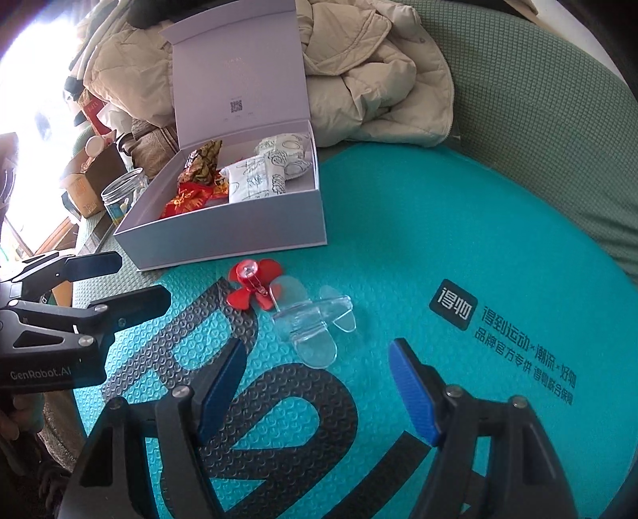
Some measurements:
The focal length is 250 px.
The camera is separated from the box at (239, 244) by 0.220 m.
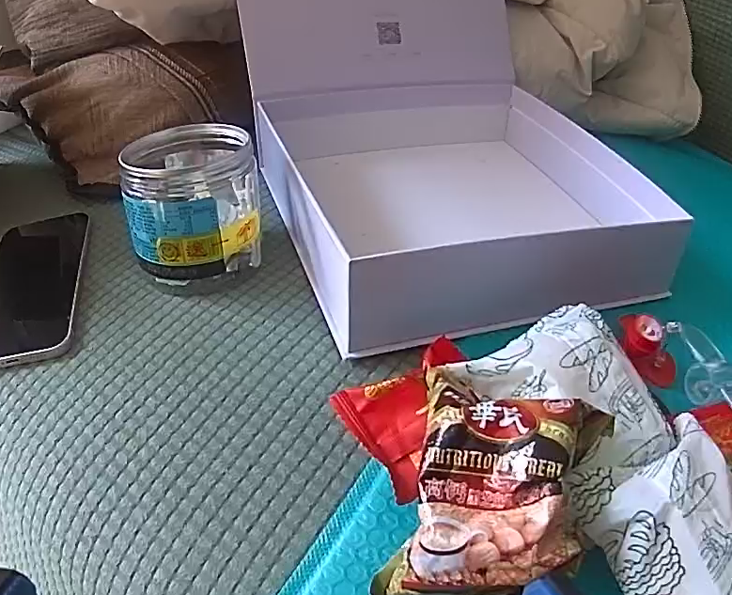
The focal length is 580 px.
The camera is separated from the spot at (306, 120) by 0.432 m.
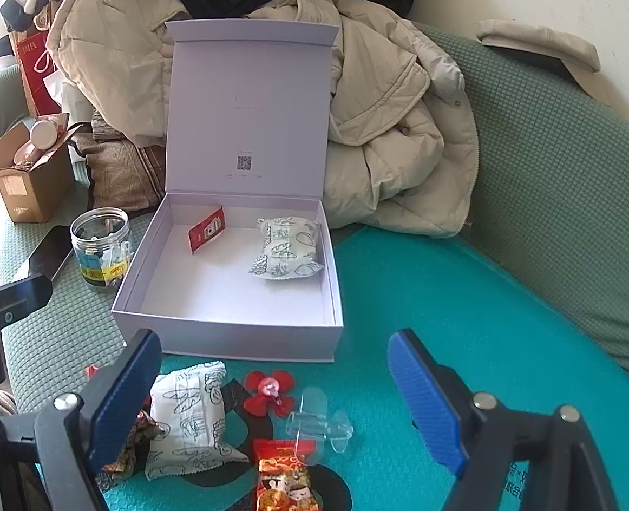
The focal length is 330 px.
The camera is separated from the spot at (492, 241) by 0.521 m.
